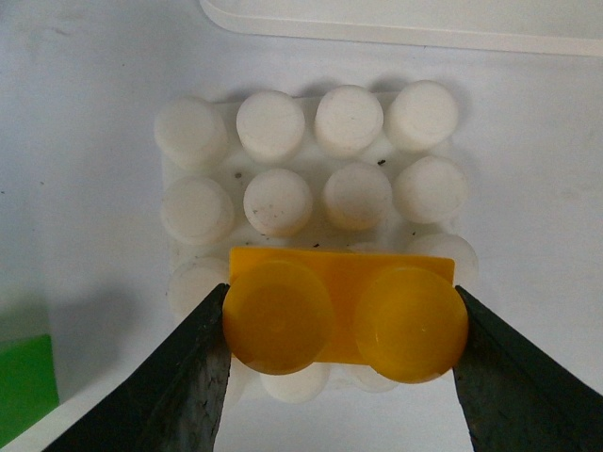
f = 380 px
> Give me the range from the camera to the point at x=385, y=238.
0.161 meters
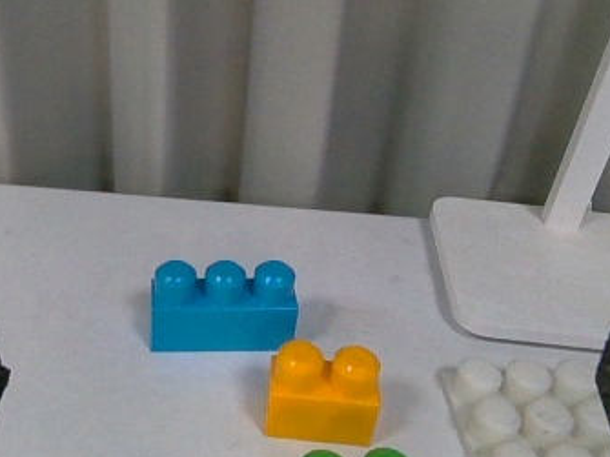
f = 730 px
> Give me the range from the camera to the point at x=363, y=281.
0.590 meters
